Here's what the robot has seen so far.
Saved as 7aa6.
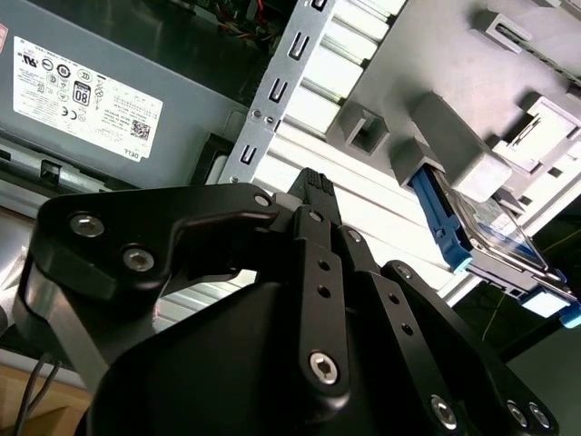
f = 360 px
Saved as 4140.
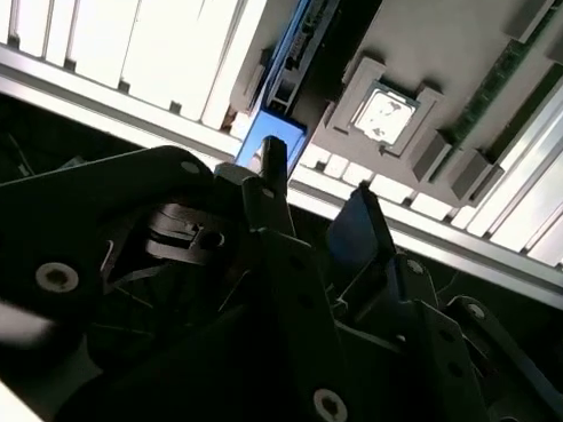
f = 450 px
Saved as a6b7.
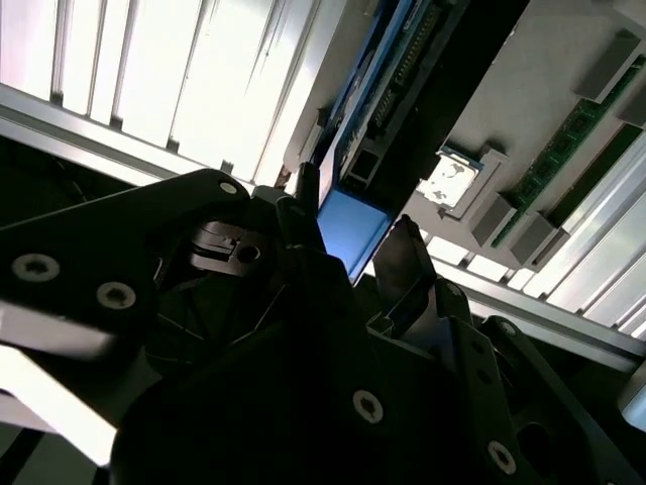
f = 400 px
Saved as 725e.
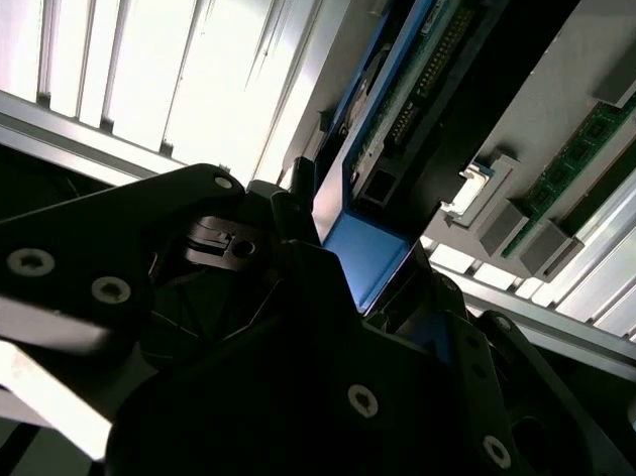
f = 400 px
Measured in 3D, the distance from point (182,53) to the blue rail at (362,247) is 18.8 cm.
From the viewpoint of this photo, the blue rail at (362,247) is 11.2 cm away.
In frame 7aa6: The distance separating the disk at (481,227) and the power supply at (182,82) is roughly 23.3 cm.
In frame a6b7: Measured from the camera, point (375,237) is 12.7 cm away.
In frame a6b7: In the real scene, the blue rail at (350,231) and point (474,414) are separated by 6.7 cm, point to point.
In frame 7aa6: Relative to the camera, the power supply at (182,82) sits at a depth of 18.7 cm.
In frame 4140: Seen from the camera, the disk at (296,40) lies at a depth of 16.5 cm.
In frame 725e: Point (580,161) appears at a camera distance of 23.0 cm.
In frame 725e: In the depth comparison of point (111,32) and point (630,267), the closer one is point (111,32).
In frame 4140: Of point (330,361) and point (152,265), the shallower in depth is point (330,361).
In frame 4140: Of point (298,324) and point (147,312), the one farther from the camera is point (147,312).
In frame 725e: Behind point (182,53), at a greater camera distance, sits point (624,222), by 5.1 cm.
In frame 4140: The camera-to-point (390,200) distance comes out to 37.3 cm.
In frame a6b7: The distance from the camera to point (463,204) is 27.6 cm.
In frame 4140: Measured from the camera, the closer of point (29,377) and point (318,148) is point (29,377).
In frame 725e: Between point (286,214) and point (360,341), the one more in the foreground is point (360,341).
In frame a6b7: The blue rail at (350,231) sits 12.7 cm from the camera.
